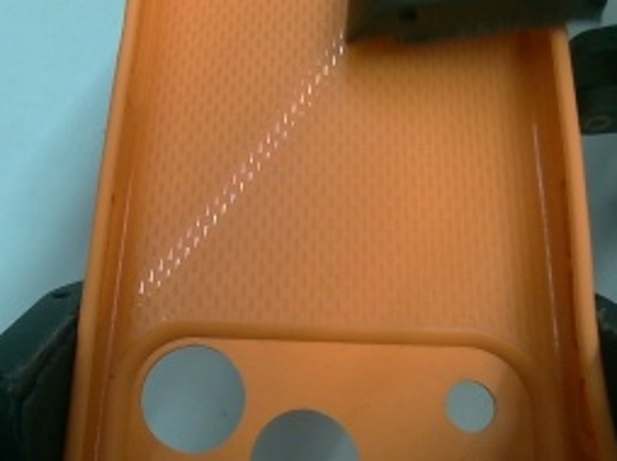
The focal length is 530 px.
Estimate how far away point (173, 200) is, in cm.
8.3
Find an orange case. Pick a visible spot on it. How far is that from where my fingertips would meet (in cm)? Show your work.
Where the fingertips would meet: at (317, 304), depth ≈ 11.2 cm
Orange case: at (343, 222), depth ≈ 8.2 cm
Ahead = object depth - fingertip depth = 8.2 - 11.2 = -3.0 cm
Right of the fingertips ≈ 0.1 cm
Down from the fingertips ≈ -1.5 cm
Distance = sqrt(ahead^2 + right^2 + down^2) = sqrt((-3.0)^2 + 0.1^2 + (-1.5)^2) = 3.4 cm
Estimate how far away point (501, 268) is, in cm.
8.2
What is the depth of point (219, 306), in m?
0.078
